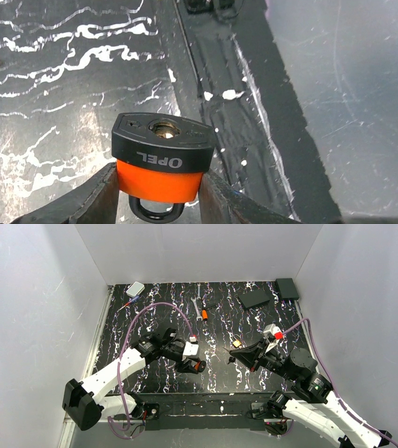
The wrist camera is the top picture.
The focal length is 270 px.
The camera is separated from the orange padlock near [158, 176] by 12.3 cm.
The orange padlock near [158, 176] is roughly 4.4 cm across.
